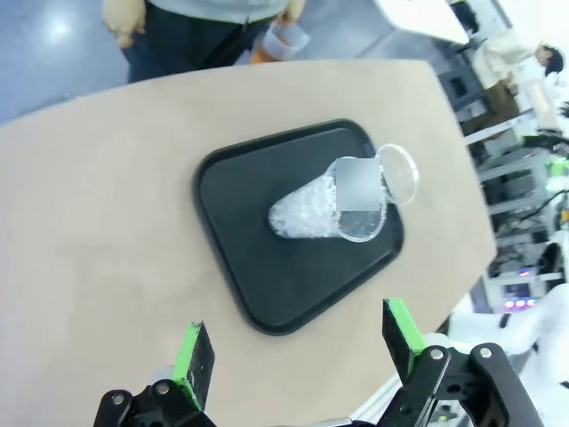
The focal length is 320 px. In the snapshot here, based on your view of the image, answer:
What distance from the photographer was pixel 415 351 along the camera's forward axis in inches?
3.80

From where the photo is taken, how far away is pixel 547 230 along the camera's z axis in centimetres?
171.1

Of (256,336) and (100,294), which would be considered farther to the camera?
(256,336)

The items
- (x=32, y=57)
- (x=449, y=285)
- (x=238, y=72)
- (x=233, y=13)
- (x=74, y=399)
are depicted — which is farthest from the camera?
(x=32, y=57)

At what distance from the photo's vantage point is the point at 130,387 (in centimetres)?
31.8

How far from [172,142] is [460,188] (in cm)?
67.2

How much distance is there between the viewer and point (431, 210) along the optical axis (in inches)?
25.34

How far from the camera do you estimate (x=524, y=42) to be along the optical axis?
1.432 metres

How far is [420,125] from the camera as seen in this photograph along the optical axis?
67.7 cm

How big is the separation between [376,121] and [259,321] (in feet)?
1.427

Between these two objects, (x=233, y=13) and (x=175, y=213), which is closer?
(x=175, y=213)

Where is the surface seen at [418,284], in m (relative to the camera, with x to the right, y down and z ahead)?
(0.261, 0.128, 0.591)

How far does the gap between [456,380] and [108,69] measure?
1478 mm

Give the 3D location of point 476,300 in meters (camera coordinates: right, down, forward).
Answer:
(1.514, 0.641, 2.191)

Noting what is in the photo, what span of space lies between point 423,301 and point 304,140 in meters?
0.392

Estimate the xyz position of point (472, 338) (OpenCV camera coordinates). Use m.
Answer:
(0.488, 0.311, 0.705)

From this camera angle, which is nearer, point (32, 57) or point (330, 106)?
point (330, 106)

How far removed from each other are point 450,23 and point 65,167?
4.120ft

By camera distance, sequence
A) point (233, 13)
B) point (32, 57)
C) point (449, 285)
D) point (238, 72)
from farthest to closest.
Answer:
point (32, 57), point (449, 285), point (233, 13), point (238, 72)

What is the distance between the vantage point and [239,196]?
1.422 feet

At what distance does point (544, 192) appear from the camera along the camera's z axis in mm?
1596

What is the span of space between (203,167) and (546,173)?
2.254 m

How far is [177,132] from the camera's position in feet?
1.330
